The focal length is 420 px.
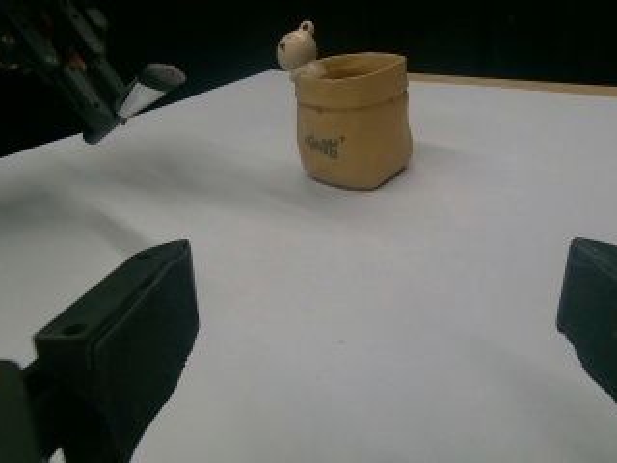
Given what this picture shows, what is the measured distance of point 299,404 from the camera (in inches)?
6.31

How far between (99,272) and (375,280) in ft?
0.558

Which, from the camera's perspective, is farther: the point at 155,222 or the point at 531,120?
the point at 531,120

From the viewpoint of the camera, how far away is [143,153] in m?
0.450

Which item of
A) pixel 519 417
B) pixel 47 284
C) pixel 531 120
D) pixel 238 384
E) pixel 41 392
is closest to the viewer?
pixel 41 392

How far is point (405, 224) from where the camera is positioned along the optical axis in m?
0.251

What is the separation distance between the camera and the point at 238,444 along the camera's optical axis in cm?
15.1

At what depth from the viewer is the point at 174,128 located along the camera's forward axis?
1.674ft

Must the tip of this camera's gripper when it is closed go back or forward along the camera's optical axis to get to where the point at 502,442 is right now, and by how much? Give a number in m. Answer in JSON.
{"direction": "forward", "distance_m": 0.021}

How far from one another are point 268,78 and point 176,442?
0.599 metres

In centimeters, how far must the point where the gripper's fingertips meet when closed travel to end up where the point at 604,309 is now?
5.4

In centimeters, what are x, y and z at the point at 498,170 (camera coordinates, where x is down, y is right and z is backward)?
(-4.3, 13.5, -28.7)

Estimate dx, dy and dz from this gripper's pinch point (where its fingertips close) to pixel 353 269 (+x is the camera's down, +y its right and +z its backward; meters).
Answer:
(0.014, 0.008, -0.113)

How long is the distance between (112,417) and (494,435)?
12.3 cm

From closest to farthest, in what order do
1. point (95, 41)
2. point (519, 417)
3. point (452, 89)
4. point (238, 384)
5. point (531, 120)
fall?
point (519, 417) → point (238, 384) → point (95, 41) → point (531, 120) → point (452, 89)

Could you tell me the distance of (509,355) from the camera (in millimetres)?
159

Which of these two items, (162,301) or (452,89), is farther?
(452,89)

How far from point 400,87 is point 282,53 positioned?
8.0 cm

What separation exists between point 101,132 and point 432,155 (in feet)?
0.793

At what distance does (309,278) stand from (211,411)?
83 mm

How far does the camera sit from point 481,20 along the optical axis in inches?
56.49

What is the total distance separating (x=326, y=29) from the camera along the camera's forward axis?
1.431 m

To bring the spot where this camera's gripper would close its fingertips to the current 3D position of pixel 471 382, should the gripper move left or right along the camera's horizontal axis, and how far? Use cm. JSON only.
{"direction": "right", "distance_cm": 4.4}

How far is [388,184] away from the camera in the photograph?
0.297 m

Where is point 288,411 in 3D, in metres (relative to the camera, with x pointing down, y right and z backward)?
(0.068, -0.007, -0.159)

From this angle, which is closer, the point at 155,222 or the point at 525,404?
the point at 525,404

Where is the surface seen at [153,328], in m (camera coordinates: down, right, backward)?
(0.017, -0.027, -0.075)
